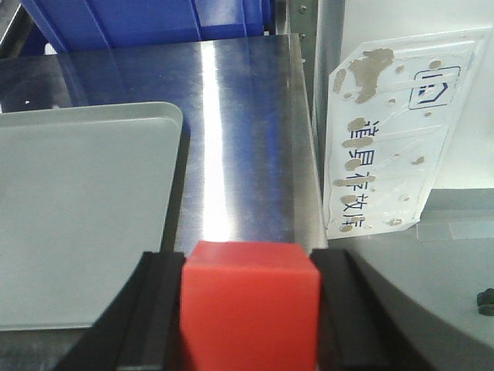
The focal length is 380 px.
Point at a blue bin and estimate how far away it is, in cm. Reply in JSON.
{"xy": [74, 25], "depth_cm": 53.9}
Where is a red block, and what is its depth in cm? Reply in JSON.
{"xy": [249, 307], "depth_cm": 9.1}
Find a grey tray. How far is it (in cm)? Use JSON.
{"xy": [86, 171], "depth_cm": 38.5}
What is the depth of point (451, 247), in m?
1.13
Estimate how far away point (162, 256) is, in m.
0.11
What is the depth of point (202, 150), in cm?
39.5
